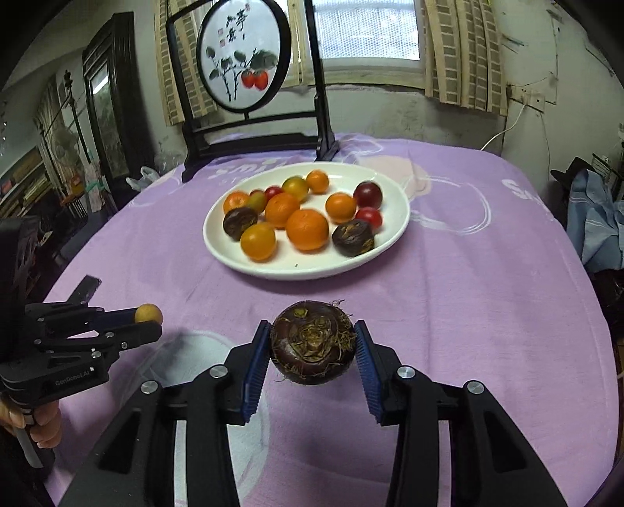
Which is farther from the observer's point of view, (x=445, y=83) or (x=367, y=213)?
(x=445, y=83)

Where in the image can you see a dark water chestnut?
(312, 343)

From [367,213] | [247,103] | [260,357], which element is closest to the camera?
[260,357]

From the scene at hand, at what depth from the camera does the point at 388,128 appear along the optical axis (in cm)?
89.6

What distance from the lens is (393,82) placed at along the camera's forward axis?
73.2 centimetres

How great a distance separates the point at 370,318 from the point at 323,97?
0.393 meters

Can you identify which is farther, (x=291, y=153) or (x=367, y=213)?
(x=291, y=153)

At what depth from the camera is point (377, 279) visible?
0.755ft

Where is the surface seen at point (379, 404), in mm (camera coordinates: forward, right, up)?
(67, 22, -45)

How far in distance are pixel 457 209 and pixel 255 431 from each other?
34.3cm

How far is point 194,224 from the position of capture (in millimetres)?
342

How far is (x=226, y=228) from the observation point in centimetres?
26.5

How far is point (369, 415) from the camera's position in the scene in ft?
0.467

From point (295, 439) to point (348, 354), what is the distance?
0.297 feet

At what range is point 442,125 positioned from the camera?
2.596 feet

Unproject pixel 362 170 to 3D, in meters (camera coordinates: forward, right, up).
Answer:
(0.344, 0.075, 0.147)

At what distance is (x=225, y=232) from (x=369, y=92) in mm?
937

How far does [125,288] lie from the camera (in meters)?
0.259
